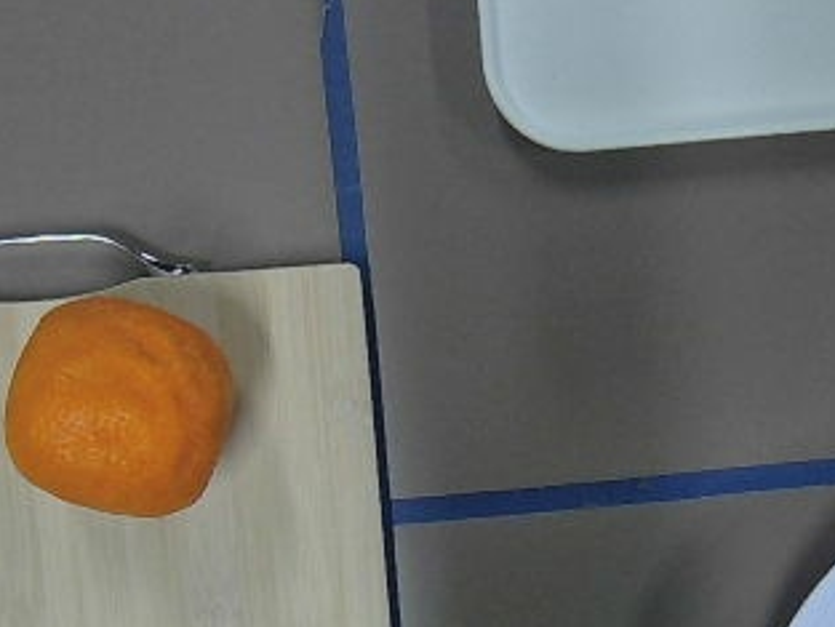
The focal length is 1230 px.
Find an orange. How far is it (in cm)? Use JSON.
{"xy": [118, 417], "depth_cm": 38.7}
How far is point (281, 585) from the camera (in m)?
0.463
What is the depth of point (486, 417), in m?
0.468
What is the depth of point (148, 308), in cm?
41.0
